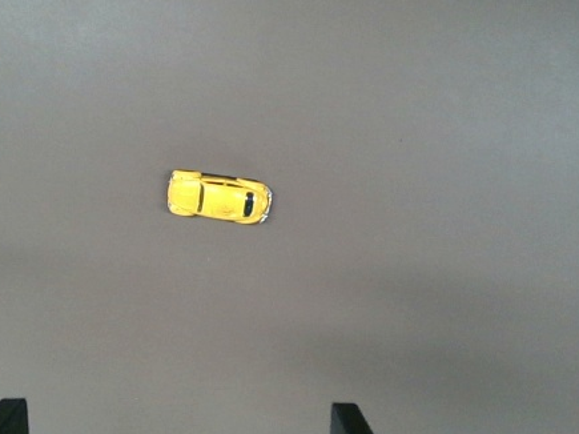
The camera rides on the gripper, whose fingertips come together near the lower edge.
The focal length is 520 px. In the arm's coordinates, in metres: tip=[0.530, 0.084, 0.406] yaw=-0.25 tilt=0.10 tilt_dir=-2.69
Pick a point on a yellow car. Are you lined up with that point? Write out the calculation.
Yellow car: pixel (236, 200)
Spot straight below the gripper: (232, 217)
Gap right in the picture: about 0.005 m
Gap up in the picture: about 0.019 m
Picture right, in the arm's axes = (cos(yaw), sin(yaw)) = (cos(-0.25), sin(-0.25)) = (0.969, -0.247)
Picture up, in the arm's axes = (-sin(yaw), cos(yaw)) = (0.247, 0.969)
Move = gap right * picture right + gap up * picture up = 0.005 * (0.969, -0.247) + 0.019 * (0.247, 0.969) = (0.010, 0.017) m
Target = tip + move = (0.530, 0.084) + (0.010, 0.017) = (0.540, 0.101) m
Length of the move = sqrt(0.010^2 + 0.017^2) = 0.01972 m
Lined up (within 0.02 m)? 0.01972 < 0.02, so yes
